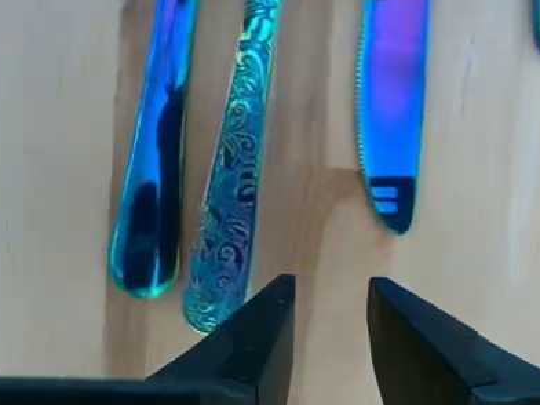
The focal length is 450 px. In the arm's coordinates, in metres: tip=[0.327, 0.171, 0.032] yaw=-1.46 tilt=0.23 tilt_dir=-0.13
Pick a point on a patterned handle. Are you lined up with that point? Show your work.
Patterned handle: pixel (233, 186)
Spot straight below the gripper: (319, 270)
Error right in the image ≈ -0.025 m
Error up in the image ≈ 0.027 m
Image right, in the arm's axes = (cos(yaw), sin(yaw)) = (cos(-1.46), sin(-1.46)) = (0.111, -0.994)
Image up, in the arm's axes = (-sin(yaw), cos(yaw)) = (0.994, 0.111)
Move = error right · image right + error up · image up = -0.025 · (0.111, -0.994) + 0.027 · (0.994, 0.111) = (0.024, 0.028) m
Goal = tip + move = (0.327, 0.171) + (0.024, 0.028) = (0.351, 0.199) m
Length of the move = √(0.024² + 0.028²) = 0.037 m
Lined up (within 0.02 m)? 0.037 ≥ 0.02, so no
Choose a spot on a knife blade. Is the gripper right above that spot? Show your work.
Knife blade: pixel (394, 105)
Spot straight below the gripper: (319, 270)
Error right in the image ≈ 0.022 m
Error up in the image ≈ 0.050 m
Image right, in the arm's axes = (cos(yaw), sin(yaw)) = (cos(-1.46), sin(-1.46)) = (0.111, -0.994)
Image up, in the arm's axes = (-sin(yaw), cos(yaw)) = (0.994, 0.111)
Move = error right · image right + error up · image up = 0.022 · (0.111, -0.994) + 0.050 · (0.994, 0.111) = (0.052, -0.016) m
Goal = tip + move = (0.327, 0.171) + (0.052, -0.016) = (0.379, 0.155) m
Length of the move = √(0.052² + (-0.016)²) = 0.054 m
Lined up (within 0.02 m)? 0.054 ≥ 0.02, so no
